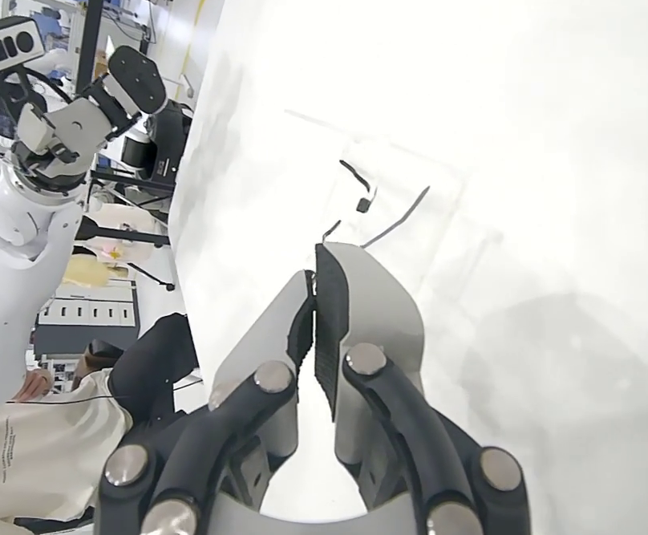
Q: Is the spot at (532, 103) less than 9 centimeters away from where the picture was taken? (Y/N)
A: N
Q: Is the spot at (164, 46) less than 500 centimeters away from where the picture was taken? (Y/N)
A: Y
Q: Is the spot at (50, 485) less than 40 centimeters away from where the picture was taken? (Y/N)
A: N
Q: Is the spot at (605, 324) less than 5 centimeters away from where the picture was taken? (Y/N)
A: N
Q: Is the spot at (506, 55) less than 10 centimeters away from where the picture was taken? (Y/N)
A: N
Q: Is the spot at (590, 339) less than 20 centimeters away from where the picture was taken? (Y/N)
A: Y
